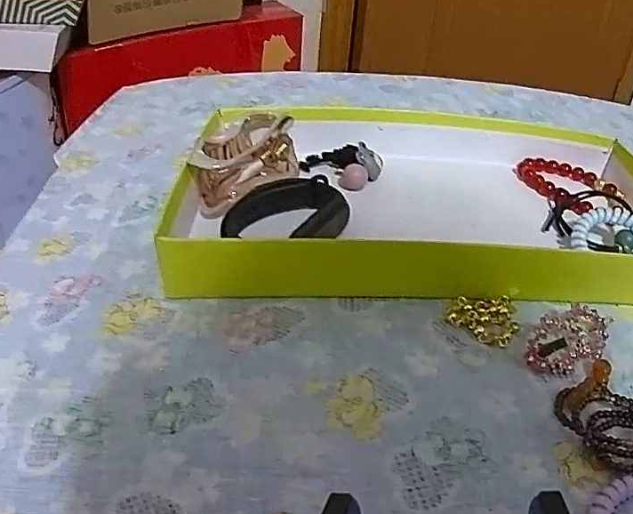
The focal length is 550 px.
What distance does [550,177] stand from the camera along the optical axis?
1.148 ft

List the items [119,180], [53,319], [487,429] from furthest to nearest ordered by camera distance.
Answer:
[119,180], [53,319], [487,429]

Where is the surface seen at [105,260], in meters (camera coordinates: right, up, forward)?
(-0.111, 0.002, 0.273)

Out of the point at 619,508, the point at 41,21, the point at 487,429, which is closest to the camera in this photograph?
the point at 619,508

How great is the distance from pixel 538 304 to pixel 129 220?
22.5 cm

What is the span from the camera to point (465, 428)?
187 millimetres

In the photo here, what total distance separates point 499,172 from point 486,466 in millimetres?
228

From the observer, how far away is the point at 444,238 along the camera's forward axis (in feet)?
0.935

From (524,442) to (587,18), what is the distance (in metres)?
1.273

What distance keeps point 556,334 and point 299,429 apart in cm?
12.3

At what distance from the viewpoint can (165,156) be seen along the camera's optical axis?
368mm

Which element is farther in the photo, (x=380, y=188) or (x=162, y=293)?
(x=380, y=188)

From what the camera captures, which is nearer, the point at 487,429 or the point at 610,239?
the point at 487,429

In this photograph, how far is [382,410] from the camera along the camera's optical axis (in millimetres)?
195

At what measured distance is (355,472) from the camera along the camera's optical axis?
0.570ft

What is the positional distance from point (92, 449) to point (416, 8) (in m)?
1.032

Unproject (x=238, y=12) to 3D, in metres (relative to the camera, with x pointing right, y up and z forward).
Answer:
(-0.139, 0.390, 0.808)

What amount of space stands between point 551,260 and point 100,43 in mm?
760

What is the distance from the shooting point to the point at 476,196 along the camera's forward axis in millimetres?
321

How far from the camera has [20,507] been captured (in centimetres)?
16.2

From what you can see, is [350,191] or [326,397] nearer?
[326,397]

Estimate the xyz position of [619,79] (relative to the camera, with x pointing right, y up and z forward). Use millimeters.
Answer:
(773, 519, 1266)

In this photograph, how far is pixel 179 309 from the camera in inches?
9.51
